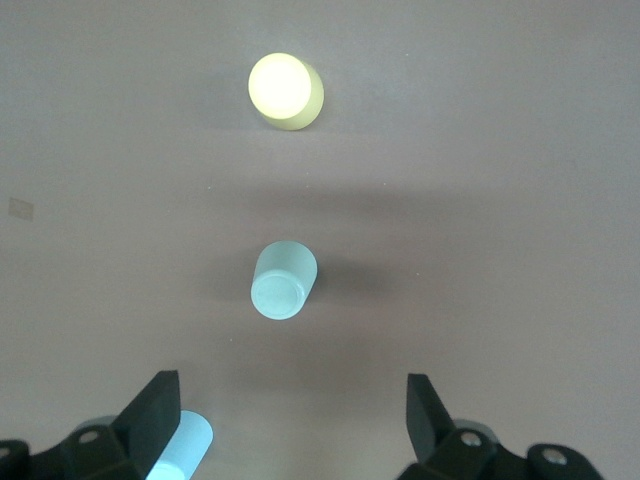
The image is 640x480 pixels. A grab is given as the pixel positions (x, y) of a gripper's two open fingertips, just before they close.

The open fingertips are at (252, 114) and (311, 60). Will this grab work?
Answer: Yes

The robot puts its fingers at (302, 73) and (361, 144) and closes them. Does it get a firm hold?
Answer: No

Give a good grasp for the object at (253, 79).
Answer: [[263, 127], [311, 57]]

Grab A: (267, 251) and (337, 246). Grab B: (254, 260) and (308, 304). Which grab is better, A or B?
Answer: B

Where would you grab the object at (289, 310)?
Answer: [[247, 269], [317, 292]]

